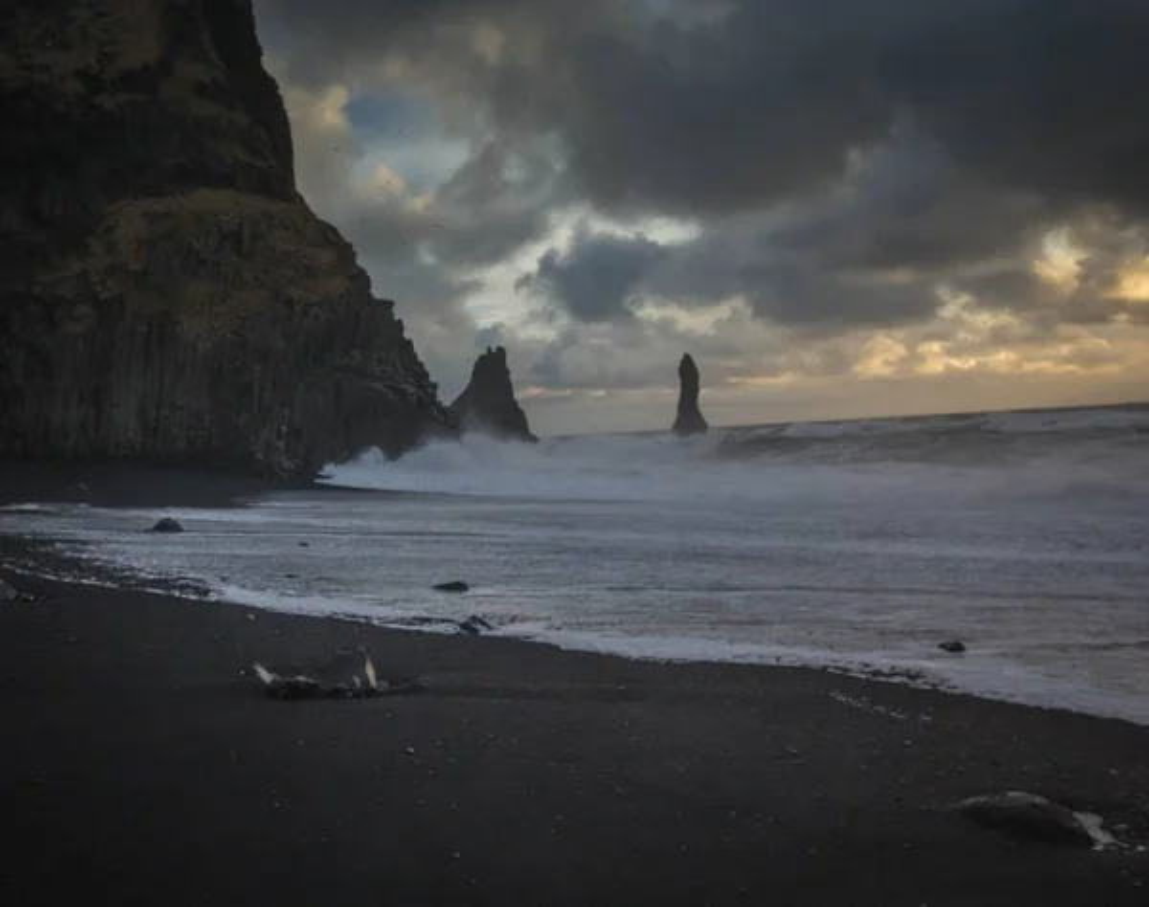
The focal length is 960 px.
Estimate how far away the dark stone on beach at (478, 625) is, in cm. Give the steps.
Edges: (459, 628), (487, 621)
Actual size ≈ 26.6 cm
Apparent size = √((487 - 459)² + (628 - 621)²) = 29 px
Depth = focal length · actual size / apparent size = 960 · 26.6 / 29 = 880.6 cm
